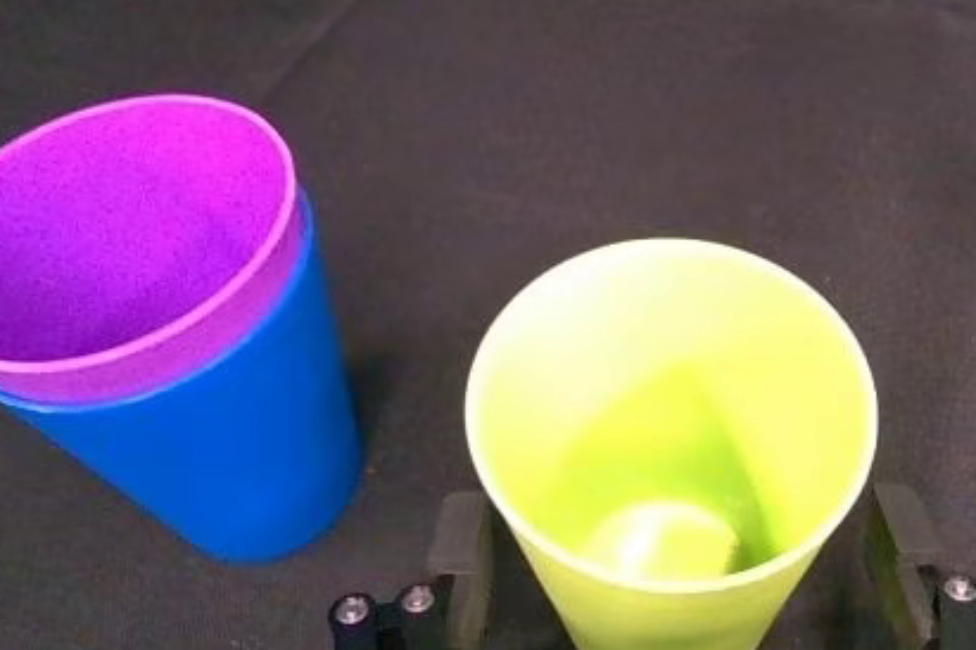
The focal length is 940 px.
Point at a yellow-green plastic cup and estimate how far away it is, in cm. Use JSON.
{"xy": [675, 409], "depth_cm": 19.2}
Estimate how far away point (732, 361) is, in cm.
17.8
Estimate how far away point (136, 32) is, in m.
0.359
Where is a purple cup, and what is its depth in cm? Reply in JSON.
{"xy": [117, 243], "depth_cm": 19.3}
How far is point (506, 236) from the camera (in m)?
0.282
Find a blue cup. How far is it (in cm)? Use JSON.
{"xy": [243, 451], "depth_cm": 17.6}
